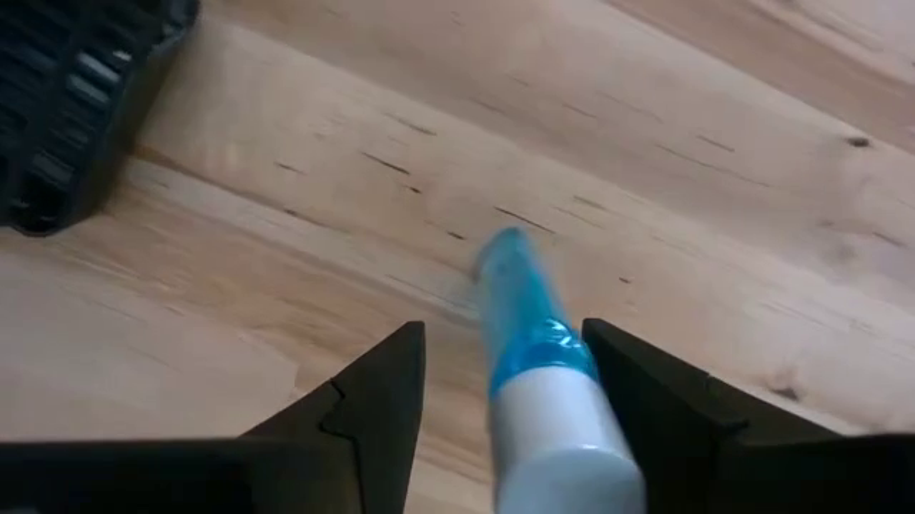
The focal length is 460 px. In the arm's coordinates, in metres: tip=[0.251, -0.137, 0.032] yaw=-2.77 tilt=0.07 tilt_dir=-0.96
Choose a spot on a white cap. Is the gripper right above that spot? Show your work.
White cap: at (566, 470)
Going straight down, the gripper lands at: (511, 335)
Gap right in the image ~ 0.004 m
Gap up in the image ~ 0.003 m
Image right, in the arm's axes = (cos(yaw), sin(yaw)) = (cos(-2.77), sin(-2.77)) = (-0.932, -0.363)
Image up, in the arm's axes = (-sin(yaw), cos(yaw)) = (0.363, -0.932)
Move = gap right * image right + gap up * image up = 0.004 * (-0.932, -0.363) + 0.003 * (0.363, -0.932) = (-0.003, -0.004) m
Target = tip + move = (0.251, -0.137) + (-0.003, -0.004) = (0.248, -0.141) m
Length of the move = sqrt((-0.003)**2 + (-0.004)**2) = 0.005 m
Lined up (within 0.02 m)? 0.005 < 0.02, so yes
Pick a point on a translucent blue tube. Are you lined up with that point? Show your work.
Translucent blue tube: at (532, 337)
Going straight down, the gripper lands at: (511, 335)
Gap right in the image ~ 0.002 m
Gap up in the image ~ 0.009 m
Image right, in the arm's axes = (cos(yaw), sin(yaw)) = (cos(-2.77), sin(-2.77)) = (-0.932, -0.363)
Image up, in the arm's axes = (-sin(yaw), cos(yaw)) = (0.363, -0.932)
Move = gap right * image right + gap up * image up = 0.002 * (-0.932, -0.363) + 0.009 * (0.363, -0.932) = (0.001, -0.009) m
Target = tip + move = (0.251, -0.137) + (0.001, -0.009) = (0.252, -0.146) m
Length of the move = sqrt(0.001**2 + (-0.009)**2) = 0.009 m
Lined up (within 0.02 m)? 0.009 < 0.02, so yes
